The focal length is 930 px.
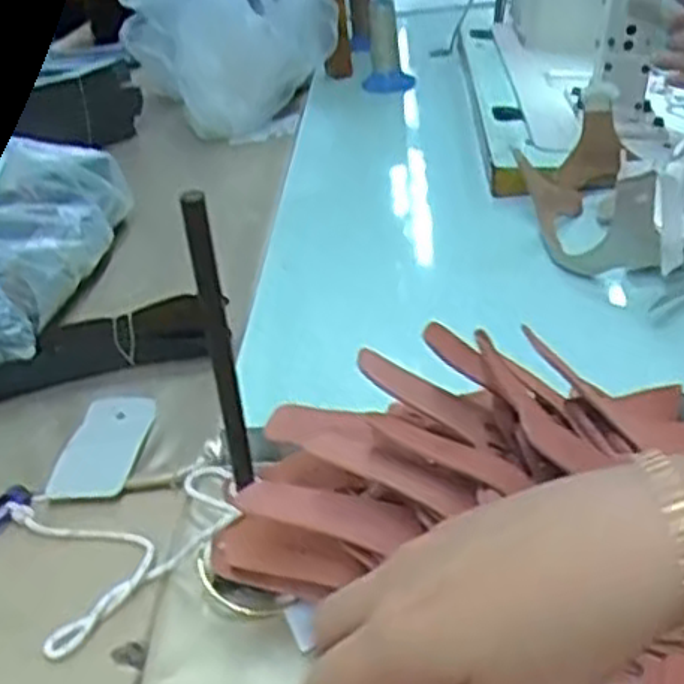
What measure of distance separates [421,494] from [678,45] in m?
0.572

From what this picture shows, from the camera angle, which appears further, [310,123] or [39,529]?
[310,123]

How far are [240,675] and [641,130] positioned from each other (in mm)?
643

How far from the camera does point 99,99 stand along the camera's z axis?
1.146m

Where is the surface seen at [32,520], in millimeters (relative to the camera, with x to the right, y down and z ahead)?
(-194, 111, 592)

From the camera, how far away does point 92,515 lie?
23.19 inches

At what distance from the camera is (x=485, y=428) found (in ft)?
1.638

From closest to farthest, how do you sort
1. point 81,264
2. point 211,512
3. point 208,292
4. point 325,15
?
1. point 208,292
2. point 211,512
3. point 81,264
4. point 325,15

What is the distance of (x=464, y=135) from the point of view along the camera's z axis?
37.88 inches

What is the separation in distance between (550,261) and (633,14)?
30.5 cm

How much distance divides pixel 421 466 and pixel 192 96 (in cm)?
78.4

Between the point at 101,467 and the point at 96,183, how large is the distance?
36.5cm

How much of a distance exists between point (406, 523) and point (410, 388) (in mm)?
71

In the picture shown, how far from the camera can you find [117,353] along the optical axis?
723 mm

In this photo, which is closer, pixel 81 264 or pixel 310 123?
pixel 81 264

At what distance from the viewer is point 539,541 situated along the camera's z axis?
0.257m

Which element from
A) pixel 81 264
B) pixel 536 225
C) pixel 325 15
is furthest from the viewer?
pixel 325 15

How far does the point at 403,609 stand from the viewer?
0.272 m

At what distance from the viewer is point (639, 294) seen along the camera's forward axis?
2.214 feet

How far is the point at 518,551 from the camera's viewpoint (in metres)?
0.258

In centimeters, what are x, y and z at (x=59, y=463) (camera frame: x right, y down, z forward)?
(-19.0, 8.1, 63.4)

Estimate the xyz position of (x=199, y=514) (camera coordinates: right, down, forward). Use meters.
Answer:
(-0.085, 0.103, 0.563)
